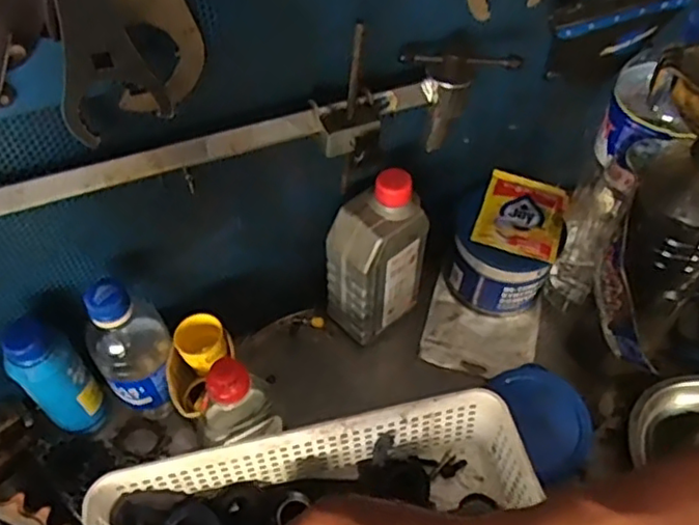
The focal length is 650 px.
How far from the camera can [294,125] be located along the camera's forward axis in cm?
47.4

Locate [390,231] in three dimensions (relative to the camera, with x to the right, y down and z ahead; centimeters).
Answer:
(3.4, -2.5, 54.0)

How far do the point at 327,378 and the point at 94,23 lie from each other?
0.409 m

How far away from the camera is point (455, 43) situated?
0.509 metres

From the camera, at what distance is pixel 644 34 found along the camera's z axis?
21.07 inches

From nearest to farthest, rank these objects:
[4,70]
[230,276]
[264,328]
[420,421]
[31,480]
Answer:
[31,480], [4,70], [420,421], [230,276], [264,328]

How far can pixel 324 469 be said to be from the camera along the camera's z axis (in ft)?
1.819

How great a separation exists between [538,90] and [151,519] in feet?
1.658

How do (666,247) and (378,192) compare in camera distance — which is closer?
(666,247)

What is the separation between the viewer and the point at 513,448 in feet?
1.627

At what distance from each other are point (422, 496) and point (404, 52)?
0.357 meters

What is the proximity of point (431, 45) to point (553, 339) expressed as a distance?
1.061 ft

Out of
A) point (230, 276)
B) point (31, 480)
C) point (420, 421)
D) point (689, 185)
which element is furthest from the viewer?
point (230, 276)

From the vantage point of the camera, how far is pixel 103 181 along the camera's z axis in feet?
1.415

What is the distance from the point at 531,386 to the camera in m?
0.604

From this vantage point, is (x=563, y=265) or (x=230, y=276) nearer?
(x=230, y=276)

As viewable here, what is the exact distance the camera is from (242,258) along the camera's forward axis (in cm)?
59.2

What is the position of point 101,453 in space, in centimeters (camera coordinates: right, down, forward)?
(-21.8, 16.8, 57.3)

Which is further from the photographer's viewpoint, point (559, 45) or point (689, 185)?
point (559, 45)

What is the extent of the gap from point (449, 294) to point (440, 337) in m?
0.055

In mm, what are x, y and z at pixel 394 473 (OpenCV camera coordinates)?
(38, 178, 548)

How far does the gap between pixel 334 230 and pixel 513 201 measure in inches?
7.75

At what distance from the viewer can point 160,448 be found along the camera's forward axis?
0.579 meters
